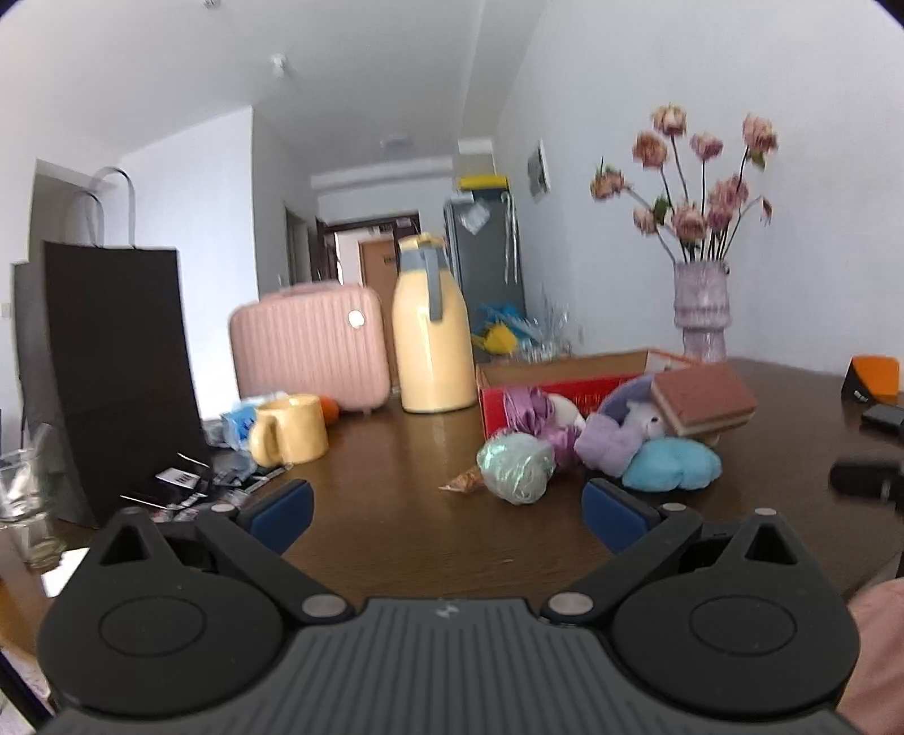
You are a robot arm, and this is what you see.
**If a flash went off at the camera, which object would its light reach last, the brown layered sponge or the flower vase?
A: the brown layered sponge
B: the flower vase**
B

**If the gripper ignored the item closer to the image's top edge, which of the flower vase or the blue plush at column 673, row 465 would it pick?
A: the blue plush
B: the flower vase**
A

**From the camera's spot, on which side of the pale green ball should I tell someone to look for the brown layered sponge, right or left?
A: left
B: right**
B

**Numbering the items starting from the image's left edge, which gets number 1, the flower vase or the yellow mug?
A: the yellow mug
B: the flower vase**
A

**Exchanging the yellow mug with the pale green ball, does the pale green ball travel toward the image's right or left side?
A: right
B: left**
B

**If someone accidentally deleted half the image and the part of the black paper bag at column 122, row 362 survived, which half went, left or right?
A: right
B: left**
A

